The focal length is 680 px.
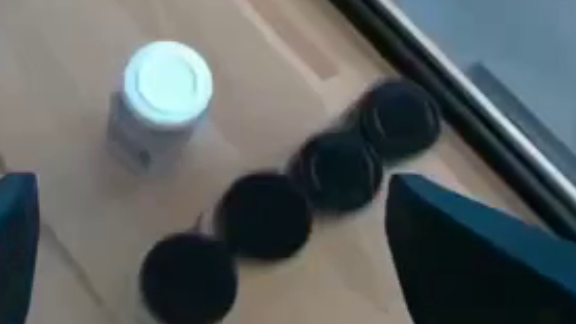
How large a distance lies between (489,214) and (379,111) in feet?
0.887

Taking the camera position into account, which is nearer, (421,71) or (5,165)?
(5,165)

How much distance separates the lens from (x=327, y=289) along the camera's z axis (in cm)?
44.1

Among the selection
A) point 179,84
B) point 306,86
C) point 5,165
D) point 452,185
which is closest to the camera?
point 179,84

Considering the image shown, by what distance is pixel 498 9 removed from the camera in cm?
161.9

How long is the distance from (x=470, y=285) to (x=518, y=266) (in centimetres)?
1.0

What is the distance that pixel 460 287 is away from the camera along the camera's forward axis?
92mm

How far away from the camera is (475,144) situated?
546 mm

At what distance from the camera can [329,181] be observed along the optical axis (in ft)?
1.127

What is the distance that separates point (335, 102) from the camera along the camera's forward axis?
1.732ft

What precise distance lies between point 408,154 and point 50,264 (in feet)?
0.781

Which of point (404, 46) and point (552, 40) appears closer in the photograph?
point (404, 46)

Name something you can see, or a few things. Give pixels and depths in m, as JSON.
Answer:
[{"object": "white-lidded jar", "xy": [161, 104], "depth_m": 0.325}]

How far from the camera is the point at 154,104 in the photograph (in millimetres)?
324

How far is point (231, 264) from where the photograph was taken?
0.312 metres

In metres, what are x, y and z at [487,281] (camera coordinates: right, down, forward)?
(0.023, 0.014, 0.087)

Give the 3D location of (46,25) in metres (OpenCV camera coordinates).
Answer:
(-0.163, -0.092, 0.430)

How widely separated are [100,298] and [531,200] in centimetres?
32.7
